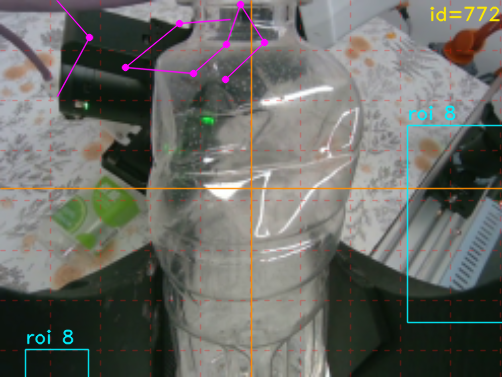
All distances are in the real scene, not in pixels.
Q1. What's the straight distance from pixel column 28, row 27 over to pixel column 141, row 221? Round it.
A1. ~0.42 m

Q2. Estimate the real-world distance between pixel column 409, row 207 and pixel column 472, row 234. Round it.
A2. ~0.10 m

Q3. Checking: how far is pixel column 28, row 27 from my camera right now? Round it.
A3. ~0.52 m

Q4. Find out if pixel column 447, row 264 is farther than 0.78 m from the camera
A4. no

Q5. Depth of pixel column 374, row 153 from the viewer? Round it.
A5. ~0.50 m

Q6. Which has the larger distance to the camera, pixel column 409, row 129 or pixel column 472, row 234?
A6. pixel column 409, row 129

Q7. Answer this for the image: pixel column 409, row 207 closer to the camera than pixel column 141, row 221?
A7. no

